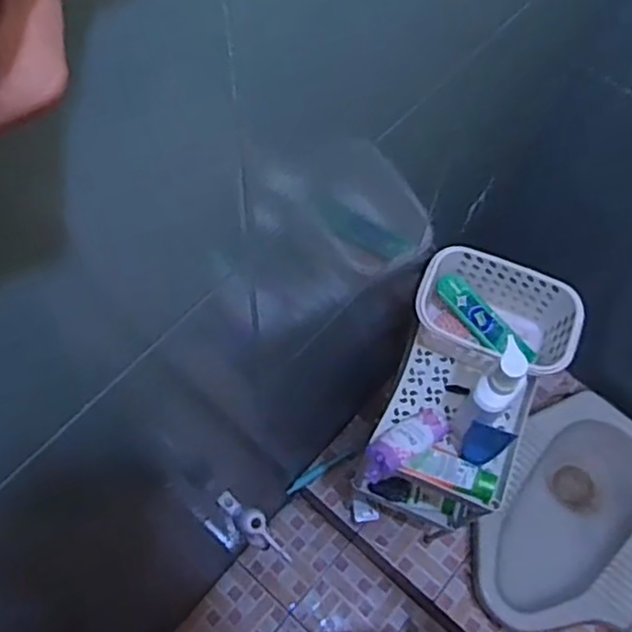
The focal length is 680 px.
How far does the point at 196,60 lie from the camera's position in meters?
0.996

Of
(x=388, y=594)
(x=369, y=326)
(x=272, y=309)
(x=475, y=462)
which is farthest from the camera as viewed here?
(x=388, y=594)

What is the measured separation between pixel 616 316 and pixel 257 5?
3.700 feet

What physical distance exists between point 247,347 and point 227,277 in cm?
15.2

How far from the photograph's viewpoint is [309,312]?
1.148 meters

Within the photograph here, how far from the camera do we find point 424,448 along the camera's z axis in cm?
97.4

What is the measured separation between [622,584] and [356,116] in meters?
1.119

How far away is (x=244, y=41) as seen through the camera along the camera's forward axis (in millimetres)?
1015

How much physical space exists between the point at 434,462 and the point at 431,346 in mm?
191

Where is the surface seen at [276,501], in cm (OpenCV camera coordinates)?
(-9.6, 44.4, 162.6)

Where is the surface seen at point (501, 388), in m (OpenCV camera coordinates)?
(0.235, 0.092, 0.858)

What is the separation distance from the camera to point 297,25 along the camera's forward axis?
3.347 ft

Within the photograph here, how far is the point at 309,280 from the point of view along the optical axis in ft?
3.680

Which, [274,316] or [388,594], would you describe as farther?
[388,594]

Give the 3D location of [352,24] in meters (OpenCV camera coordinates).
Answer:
(0.055, -0.442, 1.021)

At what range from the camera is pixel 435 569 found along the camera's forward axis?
145.2 cm

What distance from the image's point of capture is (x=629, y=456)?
152.5 cm

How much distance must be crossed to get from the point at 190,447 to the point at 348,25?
105.2cm

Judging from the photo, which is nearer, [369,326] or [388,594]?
[369,326]

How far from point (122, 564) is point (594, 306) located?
125.9 centimetres

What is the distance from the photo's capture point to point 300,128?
1.063 metres

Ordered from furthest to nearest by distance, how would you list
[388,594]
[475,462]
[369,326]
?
[388,594] > [369,326] > [475,462]
